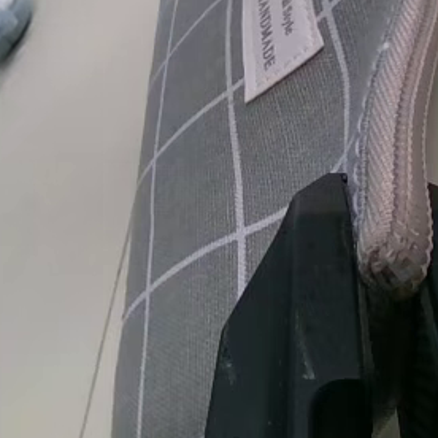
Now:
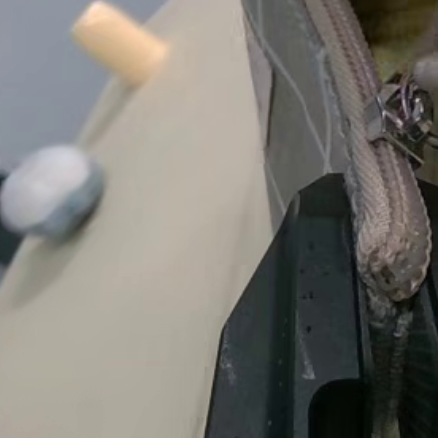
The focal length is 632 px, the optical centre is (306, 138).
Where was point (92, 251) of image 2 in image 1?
[24, 72]
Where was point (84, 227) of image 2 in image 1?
[15, 52]
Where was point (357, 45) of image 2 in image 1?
moved
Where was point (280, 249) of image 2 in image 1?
on the gripper
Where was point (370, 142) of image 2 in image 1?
moved
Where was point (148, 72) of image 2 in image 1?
out of view
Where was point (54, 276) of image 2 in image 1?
out of view
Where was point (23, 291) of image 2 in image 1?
out of view
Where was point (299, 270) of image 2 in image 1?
on the gripper
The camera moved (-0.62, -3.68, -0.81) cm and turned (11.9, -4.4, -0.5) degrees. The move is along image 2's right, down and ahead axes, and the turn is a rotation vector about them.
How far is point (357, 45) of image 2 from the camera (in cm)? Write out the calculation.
Match in image 1: it moved, so can't triangulate
Estimated depth ≈ 8.7 cm
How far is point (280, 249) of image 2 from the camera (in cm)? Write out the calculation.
Match in image 1: it moves with the camera, so can't triangulate
Estimated depth ≈ 7.4 cm
